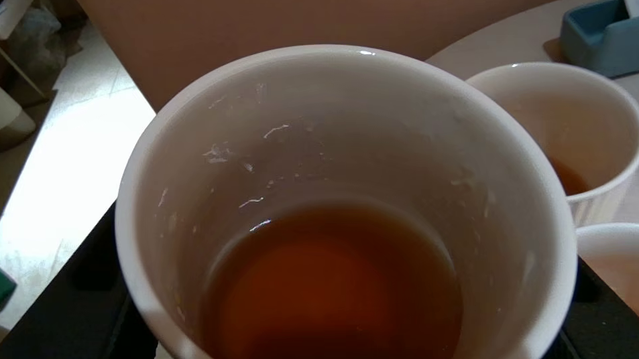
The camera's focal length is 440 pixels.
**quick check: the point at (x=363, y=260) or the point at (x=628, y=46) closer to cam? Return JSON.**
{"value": "point at (x=363, y=260)"}

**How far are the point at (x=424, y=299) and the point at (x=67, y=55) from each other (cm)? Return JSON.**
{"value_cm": 261.0}

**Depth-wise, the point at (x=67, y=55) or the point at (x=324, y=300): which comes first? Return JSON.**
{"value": "point at (x=324, y=300)"}

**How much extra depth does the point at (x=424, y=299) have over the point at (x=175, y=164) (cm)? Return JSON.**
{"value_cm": 2.1}

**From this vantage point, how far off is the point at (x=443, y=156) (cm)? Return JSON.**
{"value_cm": 9.0}

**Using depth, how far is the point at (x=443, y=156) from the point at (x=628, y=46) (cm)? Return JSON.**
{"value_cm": 34.3}

